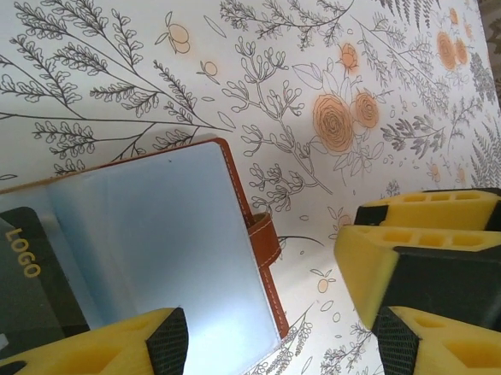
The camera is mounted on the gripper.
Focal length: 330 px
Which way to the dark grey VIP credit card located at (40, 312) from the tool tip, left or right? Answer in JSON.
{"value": "left"}

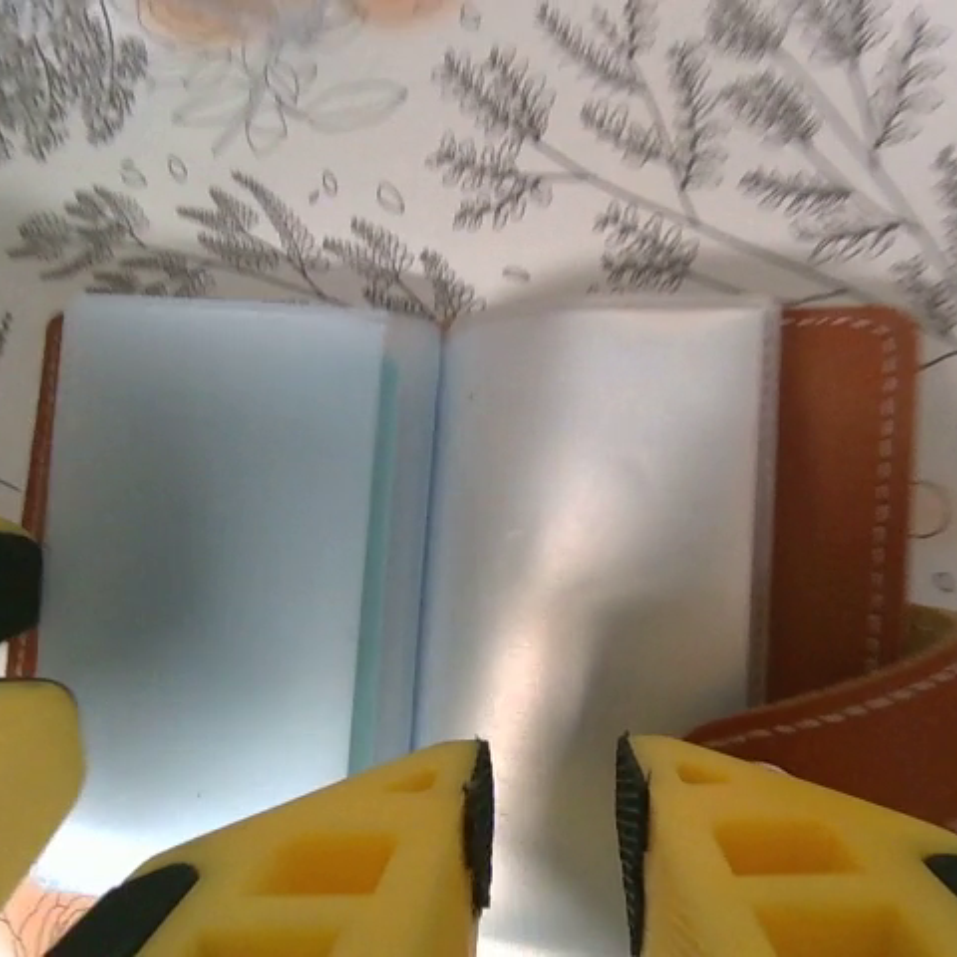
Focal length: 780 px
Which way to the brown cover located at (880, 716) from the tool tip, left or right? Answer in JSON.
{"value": "right"}

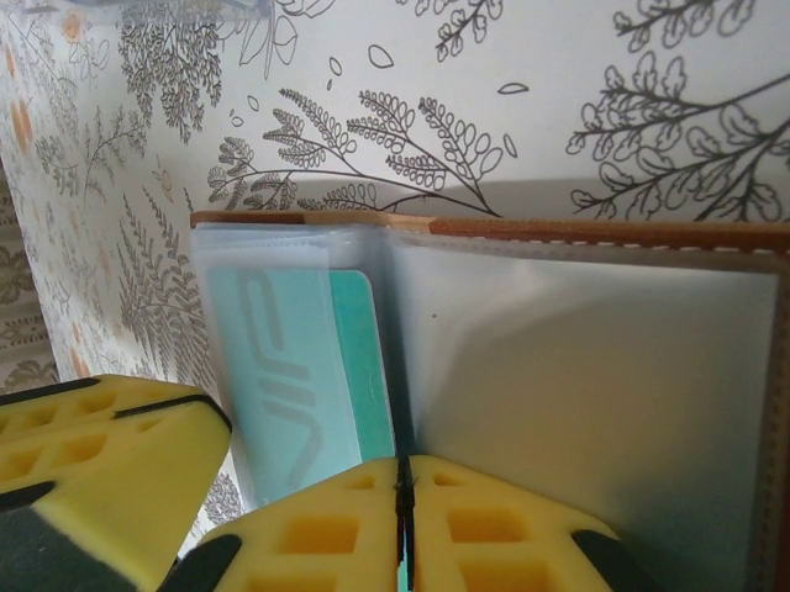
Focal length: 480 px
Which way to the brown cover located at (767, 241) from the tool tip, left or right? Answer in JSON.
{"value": "right"}

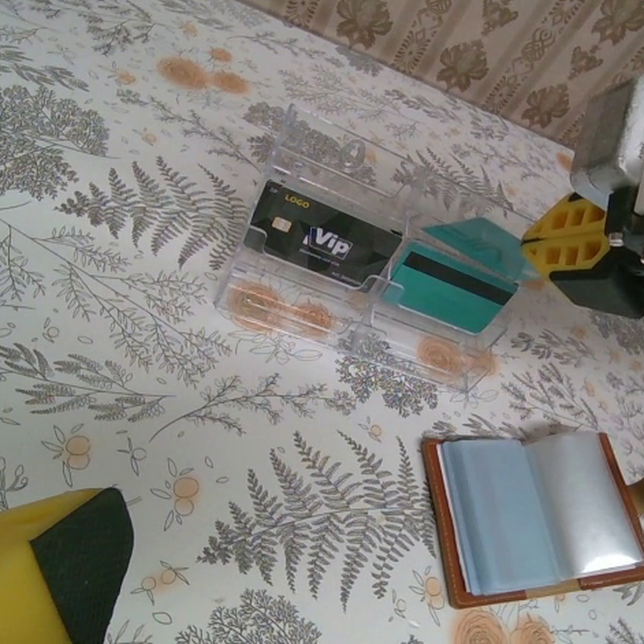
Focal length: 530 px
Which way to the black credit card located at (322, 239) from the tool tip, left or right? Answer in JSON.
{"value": "left"}

